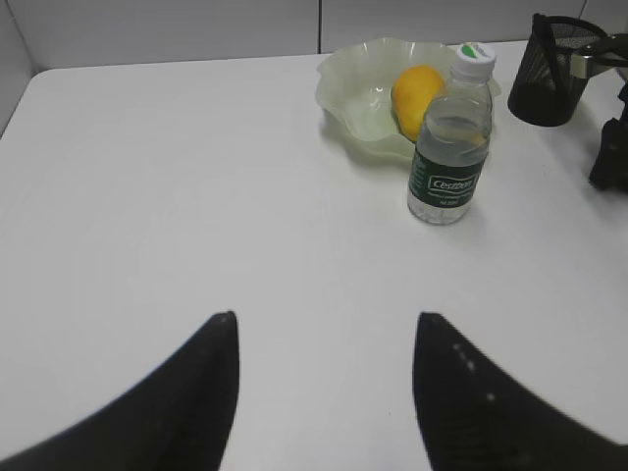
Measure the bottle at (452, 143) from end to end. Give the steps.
Physical span ≈ 16.7 cm
Endpoints: (430, 221), (482, 44)
Span in the image = √((482 − 430)² + (221 − 44)²) = 184 px
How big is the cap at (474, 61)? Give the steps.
Physical span ≈ 2.9 cm
Endpoints: (456, 58), (494, 66)
Span in the image = √((494 − 456)² + (66 − 58)²) = 39 px
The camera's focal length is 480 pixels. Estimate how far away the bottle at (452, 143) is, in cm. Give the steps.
Distance from the camera = focal length × physical span / span in the image = 480 × 16.7 / 184 = 43.6 cm
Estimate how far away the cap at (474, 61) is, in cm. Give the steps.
Distance from the camera = focal length × physical span / span in the image = 480 × 2.9 / 39 = 35.7 cm
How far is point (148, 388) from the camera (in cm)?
8.3
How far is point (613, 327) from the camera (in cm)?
39.8
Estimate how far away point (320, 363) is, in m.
0.373
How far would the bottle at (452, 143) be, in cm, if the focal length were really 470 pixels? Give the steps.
Distance from the camera = focal length × physical span / span in the image = 470 × 16.7 / 184 = 42.7 cm
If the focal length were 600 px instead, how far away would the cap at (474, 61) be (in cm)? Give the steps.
Distance from the camera = focal length × physical span / span in the image = 600 × 2.9 / 39 = 44.6 cm
